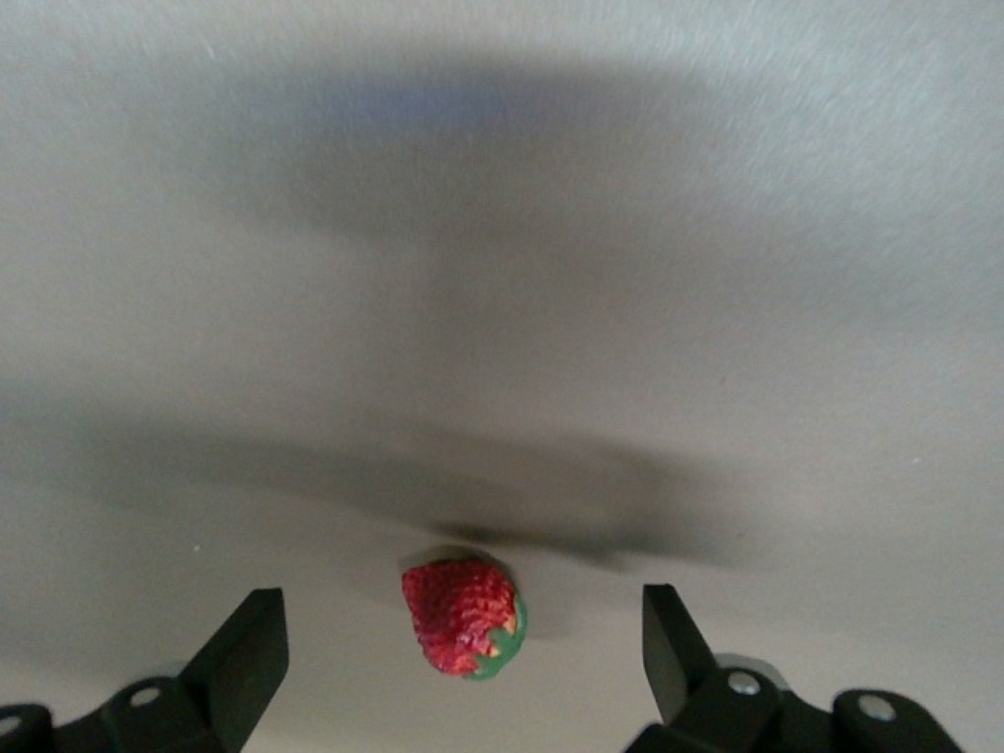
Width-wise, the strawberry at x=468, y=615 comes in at 3.1 cm.
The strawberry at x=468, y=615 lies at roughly 16.4 cm from the camera.
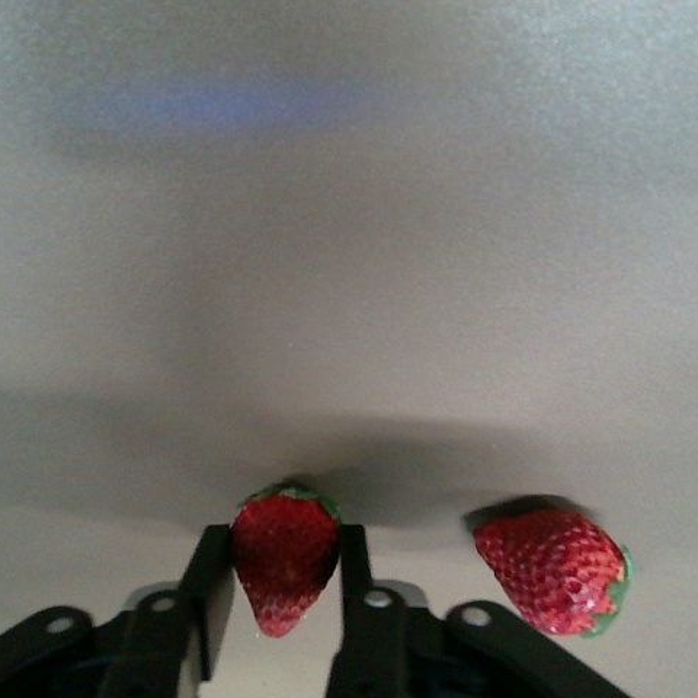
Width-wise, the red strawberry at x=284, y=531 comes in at 2.8 cm.
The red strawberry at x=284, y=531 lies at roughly 14.5 cm from the camera.
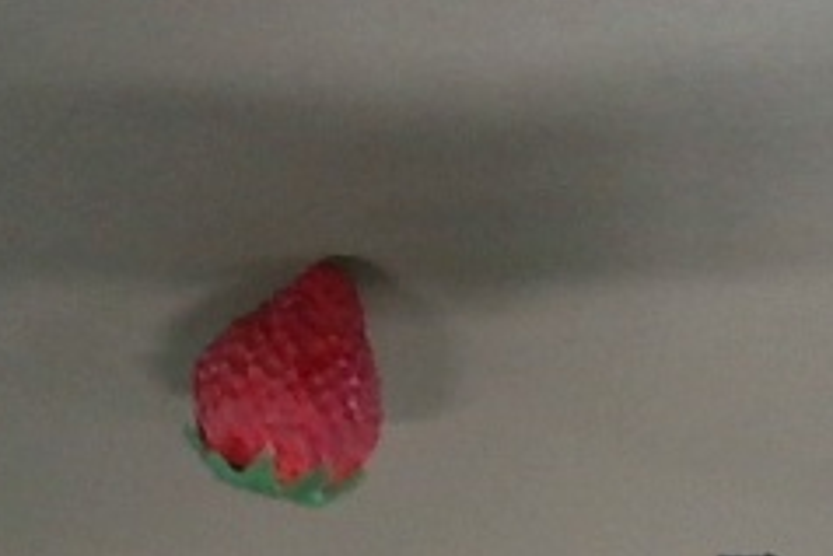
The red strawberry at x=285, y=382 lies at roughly 21.3 cm from the camera.
